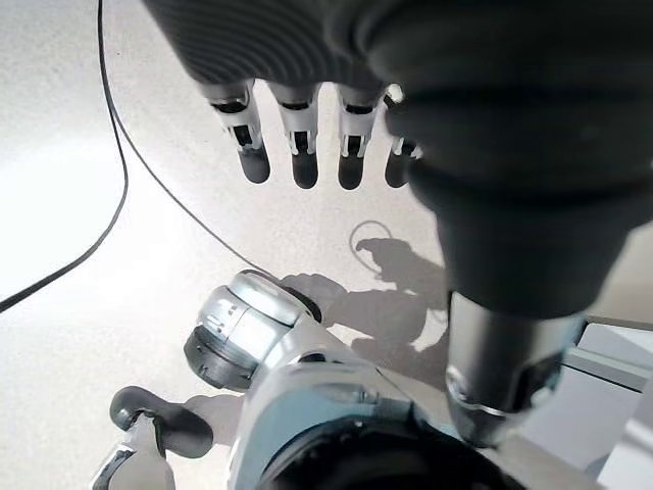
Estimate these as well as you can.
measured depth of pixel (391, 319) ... 72.8 cm.
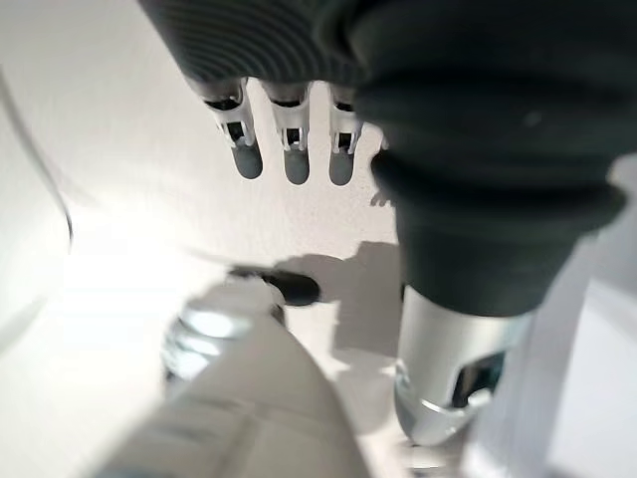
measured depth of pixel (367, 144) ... 65.6 cm.
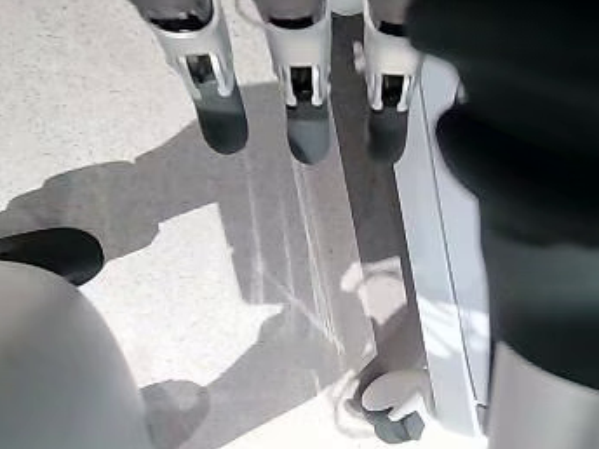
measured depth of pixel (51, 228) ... 60.7 cm.
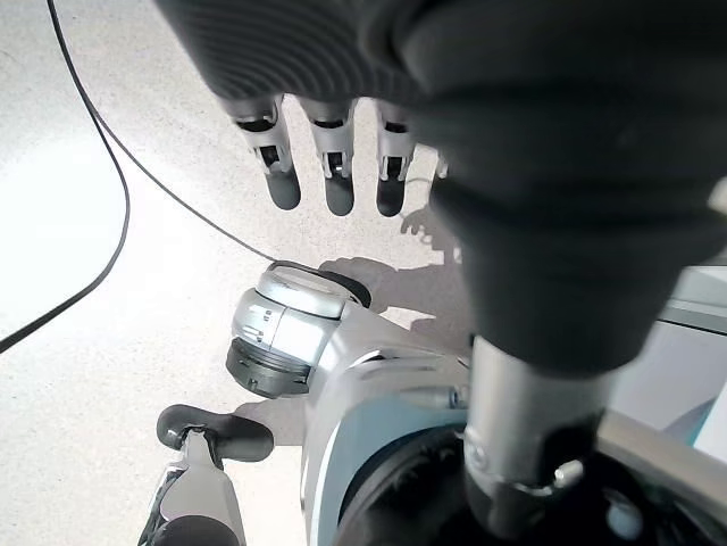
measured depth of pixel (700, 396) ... 44.2 cm.
